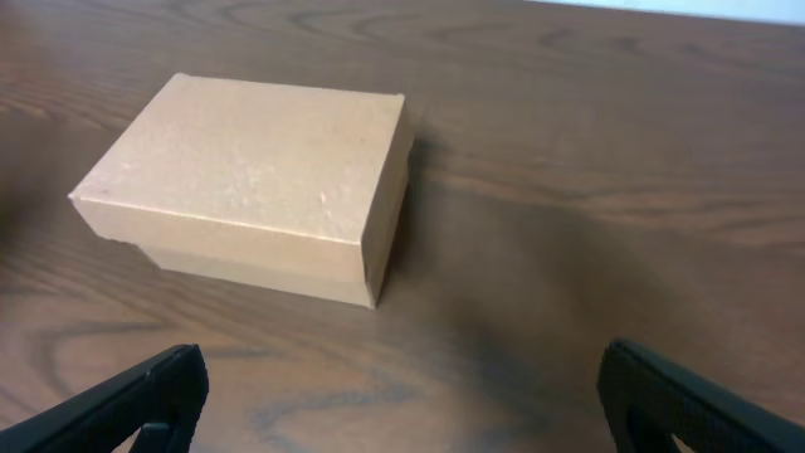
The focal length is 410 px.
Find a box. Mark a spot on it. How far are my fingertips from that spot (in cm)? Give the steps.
Where the fingertips would meet: at (397, 374), depth: about 9.5 cm
Box: at (247, 181), depth: about 25.9 cm
Forward = object depth - fingertip depth = 25.9 - 9.5 = 16.4 cm
Right of the fingertips: about -9.6 cm
Down from the fingertips: about -6.2 cm
Straight-line distance = sqrt(forward^2 + right^2 + down^2) = sqrt(16.4^2 + (-9.6)^2 + (-6.2)^2) = 20.0 cm
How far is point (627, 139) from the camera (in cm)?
40.4
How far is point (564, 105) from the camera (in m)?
0.435
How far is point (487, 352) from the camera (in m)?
0.297
